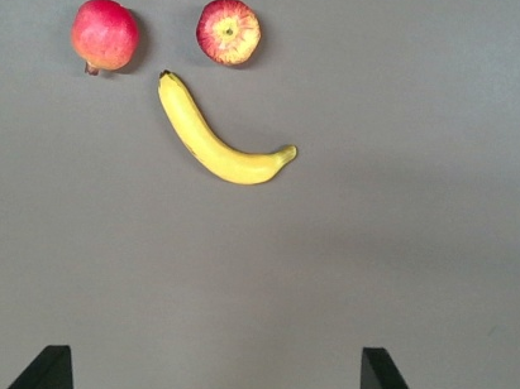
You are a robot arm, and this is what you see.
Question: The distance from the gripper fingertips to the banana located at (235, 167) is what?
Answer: About 44.8 cm.

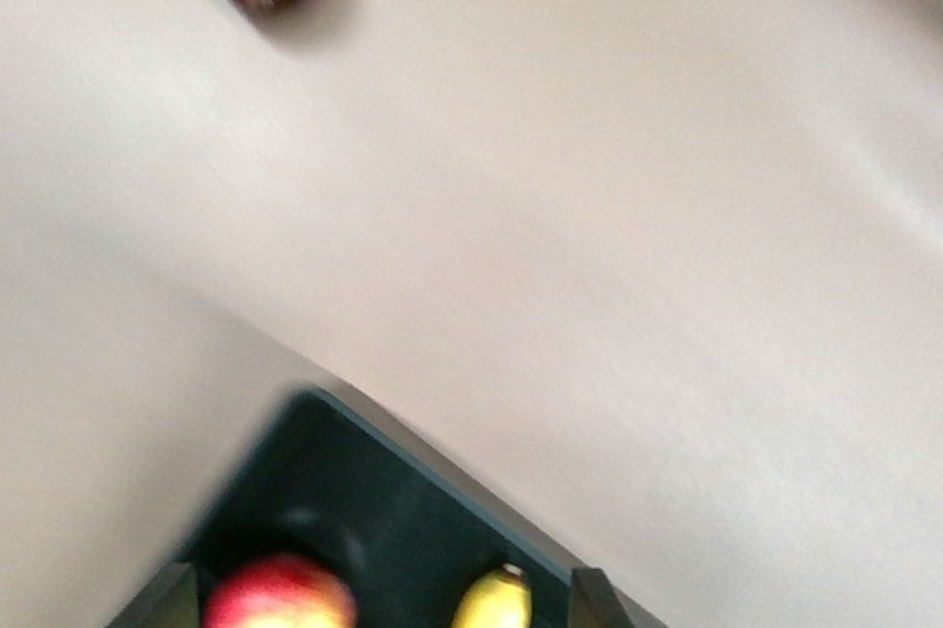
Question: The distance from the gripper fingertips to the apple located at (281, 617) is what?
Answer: About 18.4 cm.

